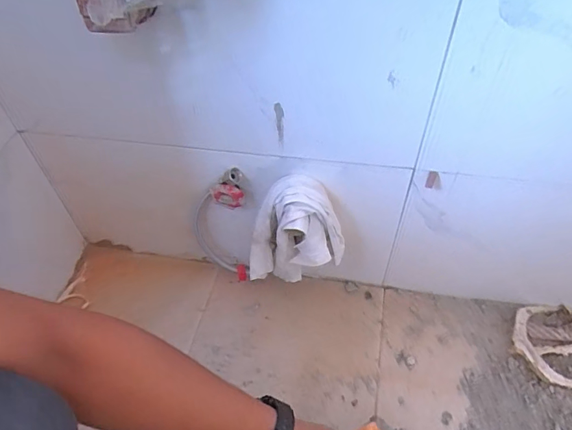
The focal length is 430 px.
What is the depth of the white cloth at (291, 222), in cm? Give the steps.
Opposite edges: (296, 173), (296, 282)
Actual span ≈ 15.3 cm
Apparent span = 282 - 173 = 109 px
Depth = focal length × actual span / apparent span = 430 × 15.3 / 109 = 60.4 cm
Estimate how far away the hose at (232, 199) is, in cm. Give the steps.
Opposite edges: (237, 167), (240, 280)
Actual span ≈ 18.0 cm
Apparent span = √((240 - 237)² + (280 - 167)²) = 113 px
Depth = focal length × actual span / apparent span = 430 × 18.0 / 113 = 68.5 cm
